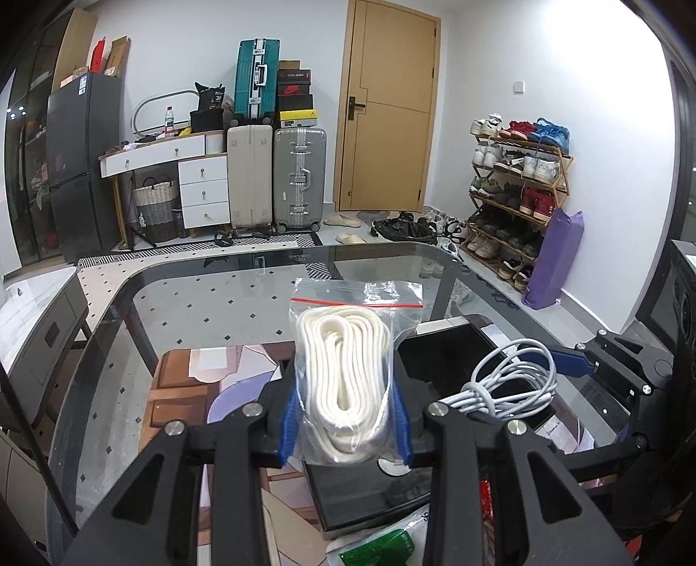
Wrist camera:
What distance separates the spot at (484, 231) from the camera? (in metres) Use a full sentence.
The distance between the lens and the spot at (484, 231) is 1.55 m.
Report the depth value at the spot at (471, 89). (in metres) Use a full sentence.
The camera is separated from the spot at (471, 89) by 1.59 m.
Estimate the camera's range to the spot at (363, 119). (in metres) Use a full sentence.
The image puts the spot at (363, 119) at a depth of 1.95 m.
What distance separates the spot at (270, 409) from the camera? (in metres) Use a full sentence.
Judging by eye, the spot at (270, 409) is 0.08 m from the camera.
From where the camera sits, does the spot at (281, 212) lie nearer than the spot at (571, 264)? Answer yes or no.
no
